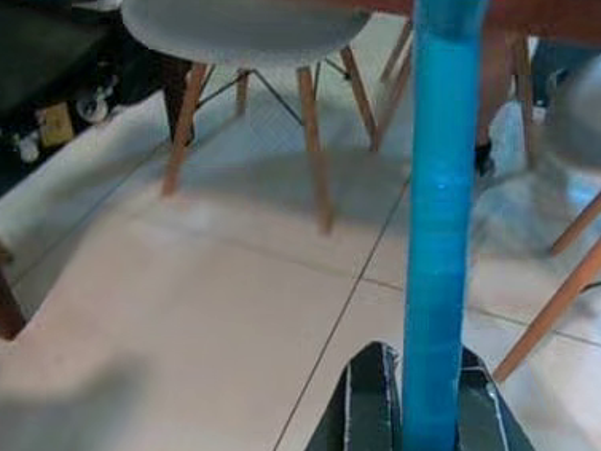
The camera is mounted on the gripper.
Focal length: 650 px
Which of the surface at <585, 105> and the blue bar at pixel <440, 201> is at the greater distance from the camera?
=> the surface at <585, 105>
